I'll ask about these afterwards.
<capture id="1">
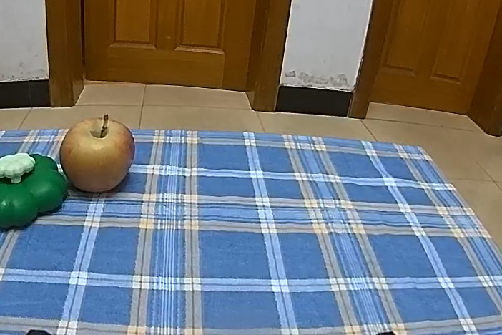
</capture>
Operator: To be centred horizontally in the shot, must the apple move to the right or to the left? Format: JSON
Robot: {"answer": "right"}
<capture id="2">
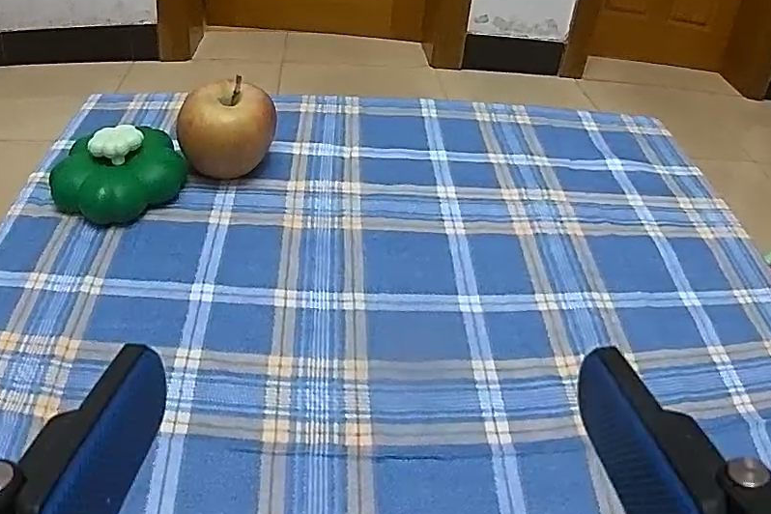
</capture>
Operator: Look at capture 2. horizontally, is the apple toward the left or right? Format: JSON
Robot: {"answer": "left"}
